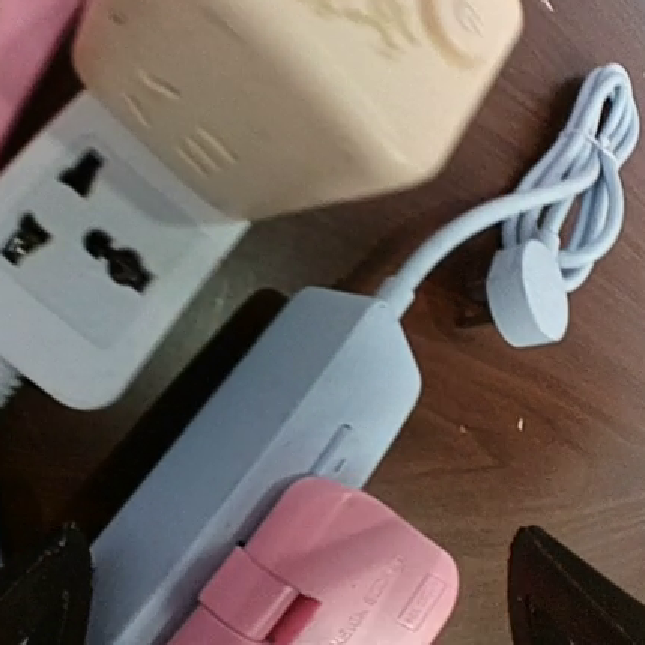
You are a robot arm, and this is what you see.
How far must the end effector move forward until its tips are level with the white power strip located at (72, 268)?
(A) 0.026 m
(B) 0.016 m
(A)

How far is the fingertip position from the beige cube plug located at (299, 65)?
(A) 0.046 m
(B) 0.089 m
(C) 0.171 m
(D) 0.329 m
(B)

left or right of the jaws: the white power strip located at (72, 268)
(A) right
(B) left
(B)

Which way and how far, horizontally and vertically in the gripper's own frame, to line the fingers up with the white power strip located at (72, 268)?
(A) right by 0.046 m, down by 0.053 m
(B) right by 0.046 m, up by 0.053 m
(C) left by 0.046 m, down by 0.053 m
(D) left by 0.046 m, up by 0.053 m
(D)

